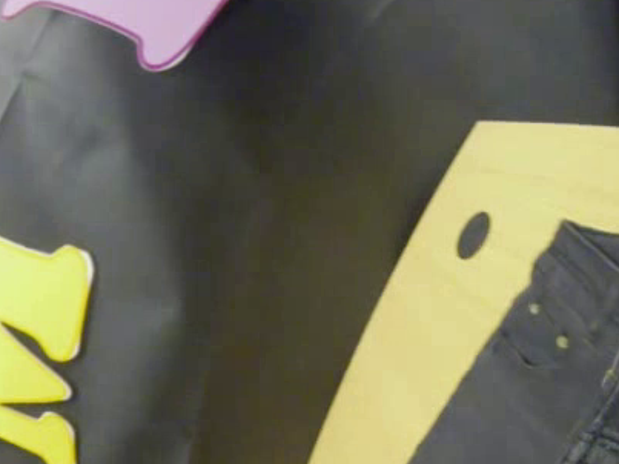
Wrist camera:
Straight-line distance, the jeans @ [479, 423] to the point at [249, 251], in millimetres? Leave out the unit. Answer: 358
Say how far the point at [467, 203] is from the point at [449, 243]. Use millimetres. Leave out the unit. Answer: 57
Can you tell how far the point at [476, 198] is from the camera, in millimetres? Leave out the unit. Answer: 534
how far apart the point at [455, 148] and the point at [476, 198]
Use millimetres. Leave out the unit. Answer: 139
Which is closest to the camera between the jeans @ [479, 423] and the point at [467, 203]? Answer: jeans @ [479, 423]
Where along the depth axis is the point at [249, 251], counting from the camera, in millimetres? Leave out the unit. Answer: 603
